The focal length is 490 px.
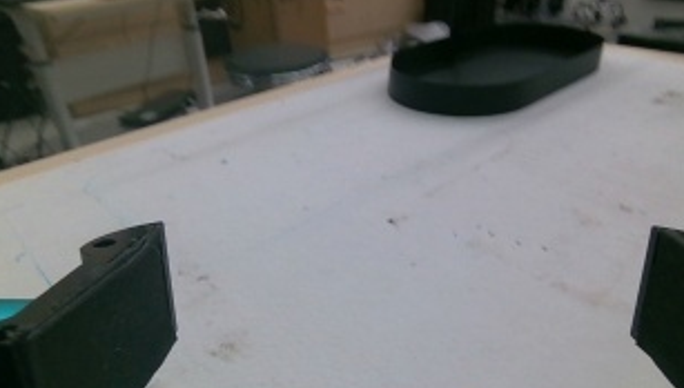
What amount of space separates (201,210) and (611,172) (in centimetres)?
28.7

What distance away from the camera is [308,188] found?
13.32 inches

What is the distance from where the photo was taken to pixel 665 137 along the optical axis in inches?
15.58

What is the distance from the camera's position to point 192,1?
1.918 meters

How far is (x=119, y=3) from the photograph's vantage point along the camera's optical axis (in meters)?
1.308

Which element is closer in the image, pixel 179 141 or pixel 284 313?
pixel 284 313

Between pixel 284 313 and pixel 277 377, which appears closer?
pixel 277 377

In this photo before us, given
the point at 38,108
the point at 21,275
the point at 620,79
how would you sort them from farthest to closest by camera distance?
the point at 38,108
the point at 620,79
the point at 21,275

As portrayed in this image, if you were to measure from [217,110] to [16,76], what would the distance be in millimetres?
2080

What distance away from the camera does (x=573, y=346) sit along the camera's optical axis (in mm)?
203

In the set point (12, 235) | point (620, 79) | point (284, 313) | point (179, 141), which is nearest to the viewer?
point (284, 313)

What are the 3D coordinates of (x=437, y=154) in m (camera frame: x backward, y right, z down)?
(-0.379, 0.075, -0.030)

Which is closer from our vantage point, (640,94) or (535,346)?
(535,346)

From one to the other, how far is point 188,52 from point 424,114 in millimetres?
1730

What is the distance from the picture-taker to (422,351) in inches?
8.09

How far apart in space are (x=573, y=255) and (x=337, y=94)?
0.316 m

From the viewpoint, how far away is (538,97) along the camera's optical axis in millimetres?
468

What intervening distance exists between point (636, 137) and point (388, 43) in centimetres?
293.3

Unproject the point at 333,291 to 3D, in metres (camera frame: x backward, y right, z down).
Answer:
(-0.243, -0.004, 0.049)

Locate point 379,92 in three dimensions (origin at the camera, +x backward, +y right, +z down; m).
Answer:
(-0.518, 0.040, -0.107)

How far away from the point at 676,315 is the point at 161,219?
0.287 m

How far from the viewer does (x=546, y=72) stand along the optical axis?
18.25 inches

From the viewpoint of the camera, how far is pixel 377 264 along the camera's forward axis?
10.21 inches
